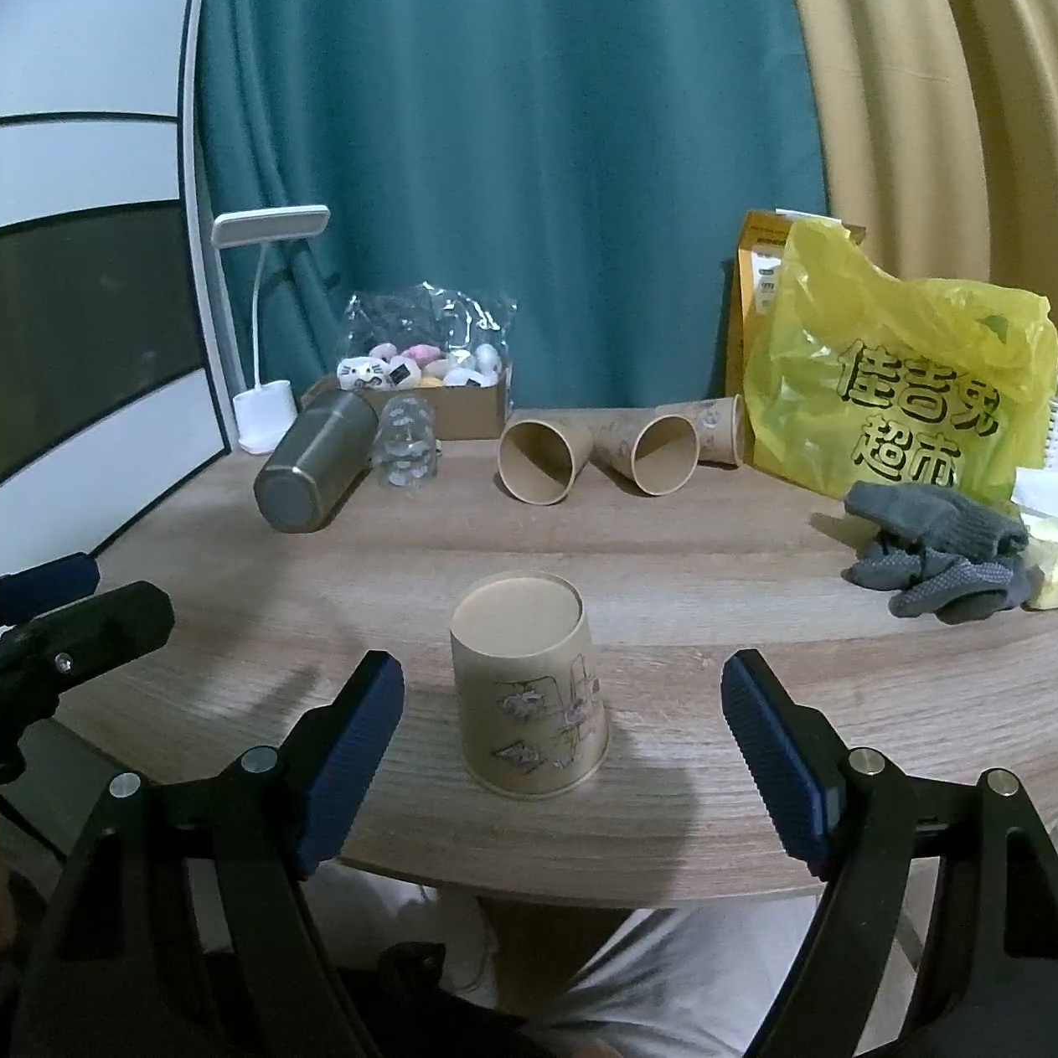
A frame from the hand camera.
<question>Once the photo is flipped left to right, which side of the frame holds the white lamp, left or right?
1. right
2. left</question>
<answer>1</answer>
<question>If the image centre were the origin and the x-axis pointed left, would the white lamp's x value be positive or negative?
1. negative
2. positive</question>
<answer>2</answer>
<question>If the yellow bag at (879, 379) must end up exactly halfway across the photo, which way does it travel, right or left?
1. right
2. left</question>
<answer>2</answer>
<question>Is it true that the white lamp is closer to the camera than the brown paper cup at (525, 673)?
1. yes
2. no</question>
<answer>2</answer>
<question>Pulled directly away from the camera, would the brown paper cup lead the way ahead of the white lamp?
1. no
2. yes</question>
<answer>1</answer>
